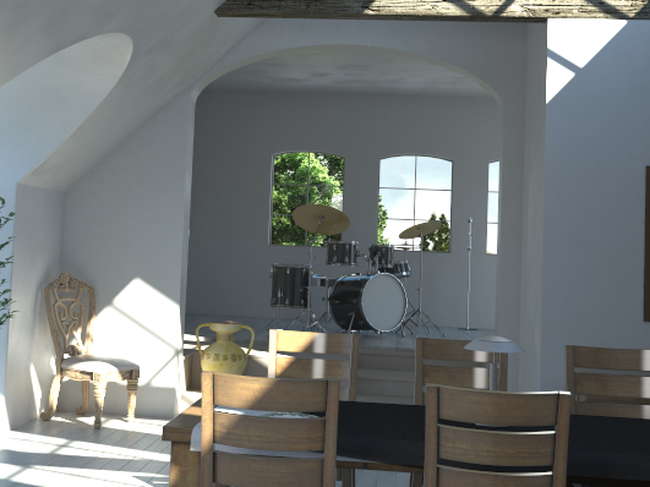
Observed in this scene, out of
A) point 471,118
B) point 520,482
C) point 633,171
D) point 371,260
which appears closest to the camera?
point 520,482

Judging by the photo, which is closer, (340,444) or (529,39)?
(340,444)

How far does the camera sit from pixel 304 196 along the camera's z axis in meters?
14.2

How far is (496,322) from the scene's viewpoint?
8919 millimetres

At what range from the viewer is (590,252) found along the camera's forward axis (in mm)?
7478

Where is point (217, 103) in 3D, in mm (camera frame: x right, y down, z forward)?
(-1416, -1843, 14146)

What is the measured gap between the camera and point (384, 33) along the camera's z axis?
29.0 ft

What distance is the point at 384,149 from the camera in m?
14.0

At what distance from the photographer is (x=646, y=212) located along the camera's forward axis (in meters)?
7.45

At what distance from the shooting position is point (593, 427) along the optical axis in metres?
4.62

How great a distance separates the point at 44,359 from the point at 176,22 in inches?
121

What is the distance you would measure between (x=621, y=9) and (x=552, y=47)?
1.75 feet

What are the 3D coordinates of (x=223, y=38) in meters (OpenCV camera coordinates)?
(-0.80, -1.62, 8.45)

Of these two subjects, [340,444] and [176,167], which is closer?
[340,444]

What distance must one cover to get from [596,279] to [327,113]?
708cm

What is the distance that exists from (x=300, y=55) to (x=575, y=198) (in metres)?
4.64

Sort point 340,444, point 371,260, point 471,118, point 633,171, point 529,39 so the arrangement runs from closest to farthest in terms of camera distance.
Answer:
point 340,444 < point 633,171 < point 529,39 < point 371,260 < point 471,118

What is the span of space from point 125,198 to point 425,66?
166 inches

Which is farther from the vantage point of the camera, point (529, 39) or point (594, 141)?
point (529, 39)

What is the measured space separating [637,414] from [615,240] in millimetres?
2198

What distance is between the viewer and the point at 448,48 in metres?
8.82

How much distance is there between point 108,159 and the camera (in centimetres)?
899

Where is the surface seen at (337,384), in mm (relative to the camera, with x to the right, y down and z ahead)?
(39, 464, 3632)
